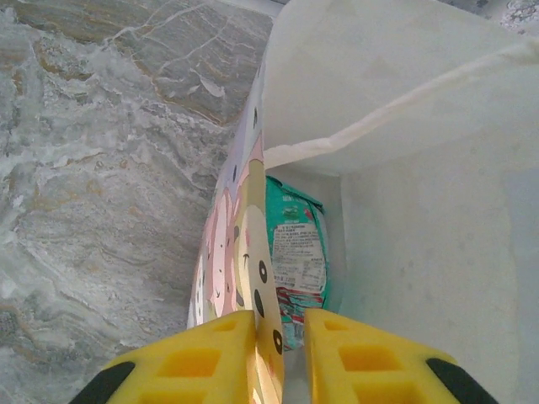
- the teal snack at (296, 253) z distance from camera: 265 mm
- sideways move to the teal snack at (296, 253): 15 mm to the right
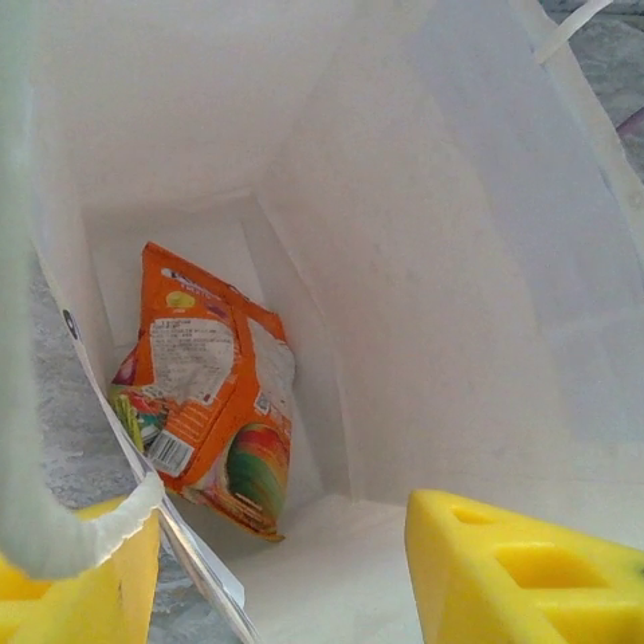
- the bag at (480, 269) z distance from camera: 206 mm
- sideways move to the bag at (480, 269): 79 mm to the right
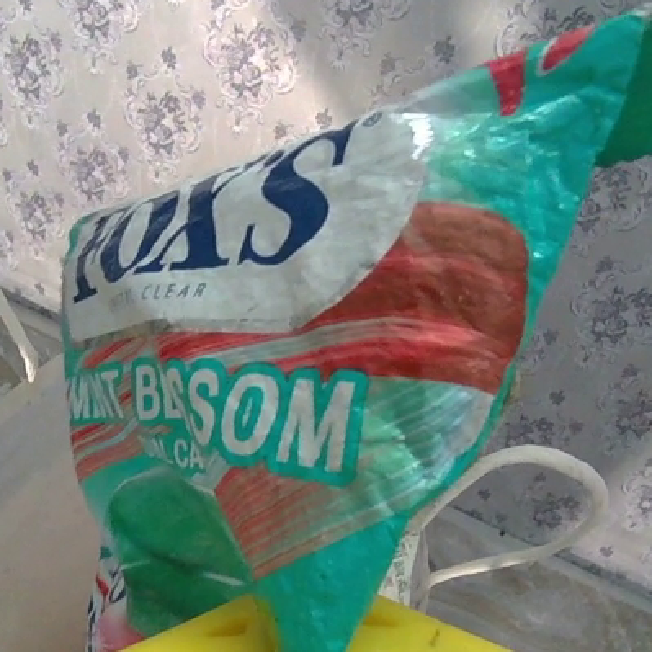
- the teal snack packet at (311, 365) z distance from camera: 73 mm
